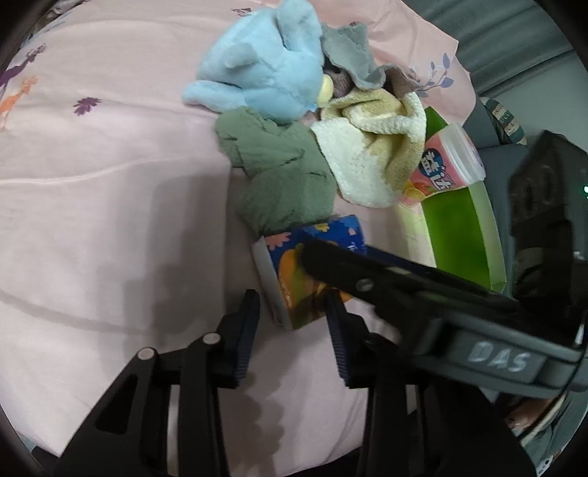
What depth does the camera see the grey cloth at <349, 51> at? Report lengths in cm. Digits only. 12.9
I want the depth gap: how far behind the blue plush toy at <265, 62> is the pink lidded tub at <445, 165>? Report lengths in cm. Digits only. 6.1
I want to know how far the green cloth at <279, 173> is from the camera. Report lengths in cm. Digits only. 11.9
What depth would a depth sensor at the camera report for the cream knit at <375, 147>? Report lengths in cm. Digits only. 18.5
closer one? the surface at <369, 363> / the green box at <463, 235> surface at <369, 363>
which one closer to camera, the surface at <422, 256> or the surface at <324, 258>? surface at <324, 258>
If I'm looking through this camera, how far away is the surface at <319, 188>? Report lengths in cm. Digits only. 15.0
